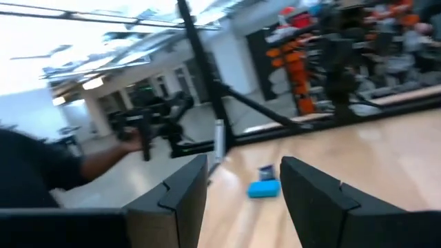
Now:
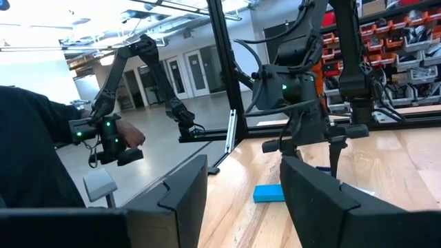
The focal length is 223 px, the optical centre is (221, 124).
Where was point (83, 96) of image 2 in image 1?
[72, 122]
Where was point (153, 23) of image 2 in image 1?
[135, 42]
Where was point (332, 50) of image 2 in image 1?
[311, 49]
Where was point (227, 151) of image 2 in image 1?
[217, 161]
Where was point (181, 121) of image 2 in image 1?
[171, 136]
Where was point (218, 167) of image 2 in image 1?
[209, 178]
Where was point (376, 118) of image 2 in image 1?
[355, 112]
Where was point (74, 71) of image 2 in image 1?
[62, 97]
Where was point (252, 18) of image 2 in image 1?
[232, 26]
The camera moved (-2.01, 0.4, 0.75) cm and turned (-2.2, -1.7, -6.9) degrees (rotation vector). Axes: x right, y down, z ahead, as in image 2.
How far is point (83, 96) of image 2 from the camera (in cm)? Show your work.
Match in image 1: (72, 122)
Lens distortion: small
With the camera's turn undone = (72, 122) rotated by (2.2, 1.7, 6.9) degrees = (83, 96)
Shift in x = 83 - 83 = 0 px, too small to triangulate
Estimated depth ≈ 495.5 cm
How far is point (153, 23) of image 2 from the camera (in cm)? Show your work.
Match in image 1: (135, 42)
Lens distortion: small
With the camera's turn undone = (135, 42) rotated by (2.2, 1.7, 6.9) degrees = (152, 24)
Shift in x = 152 - 153 = -1 px, too small to triangulate
Estimated depth ≈ 502.0 cm
